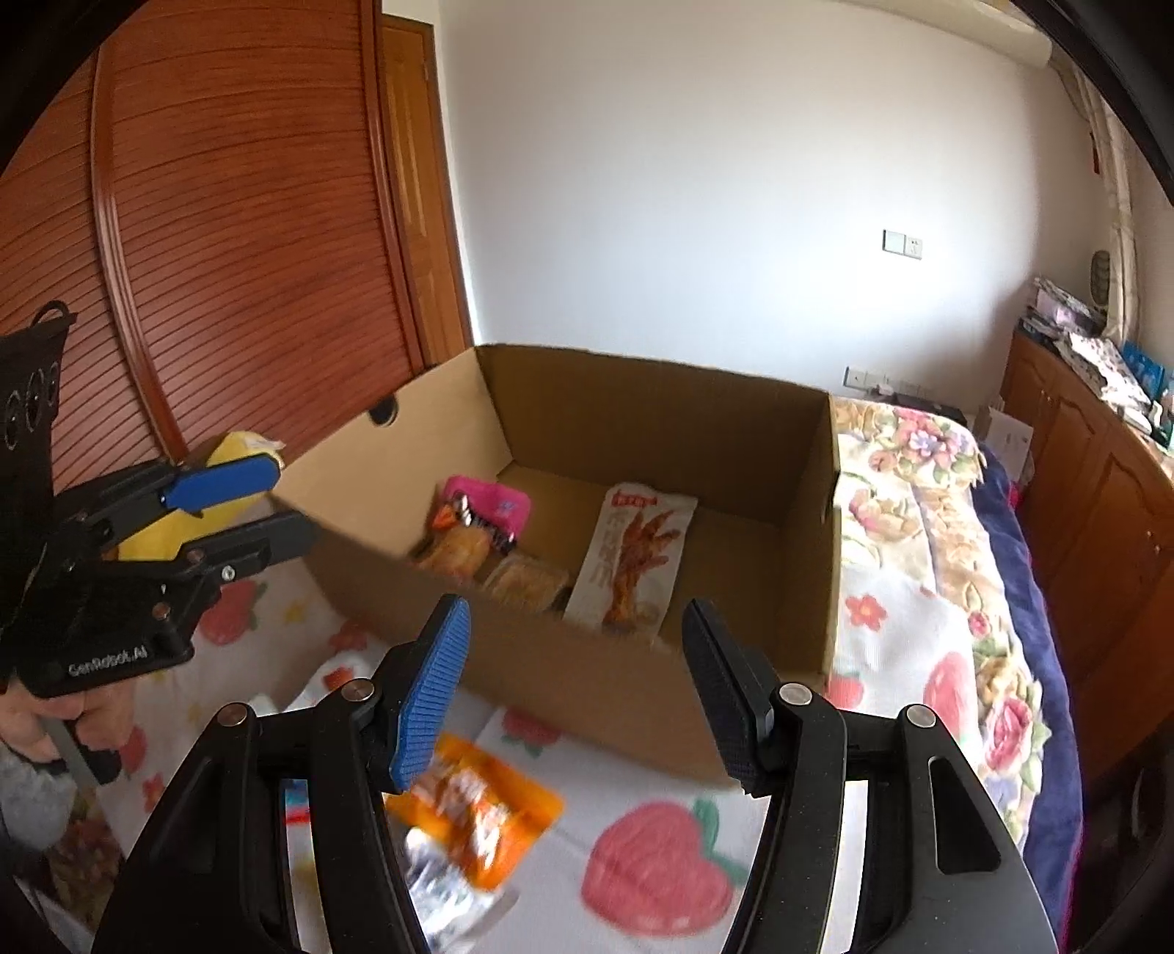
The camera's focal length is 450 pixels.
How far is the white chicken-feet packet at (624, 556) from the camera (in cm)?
31.9
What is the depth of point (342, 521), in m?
0.283
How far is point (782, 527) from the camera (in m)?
0.334
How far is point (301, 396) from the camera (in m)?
0.830
